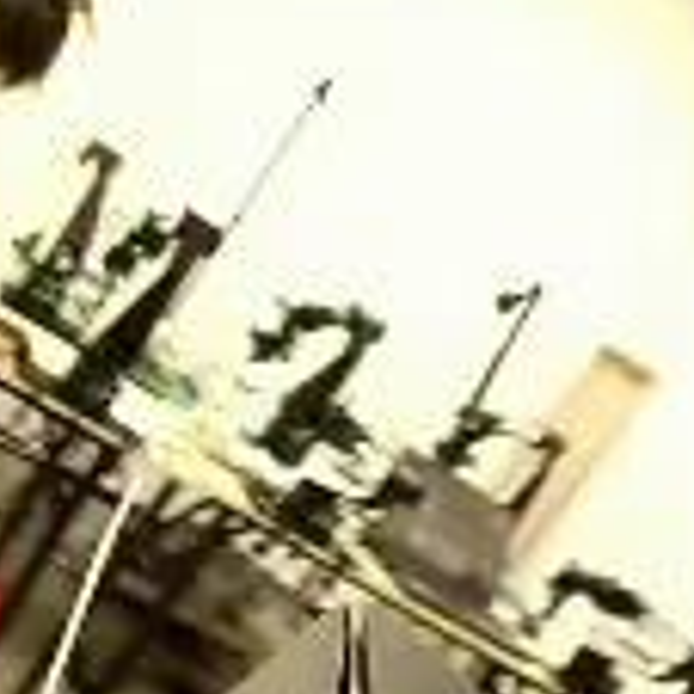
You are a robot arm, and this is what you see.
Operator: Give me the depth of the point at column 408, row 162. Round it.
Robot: 489 cm
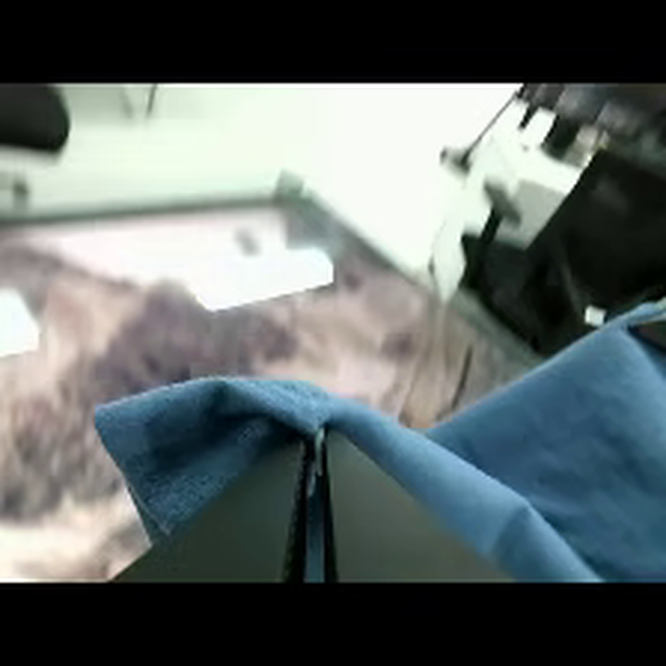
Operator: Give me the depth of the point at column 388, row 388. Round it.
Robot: 101 cm
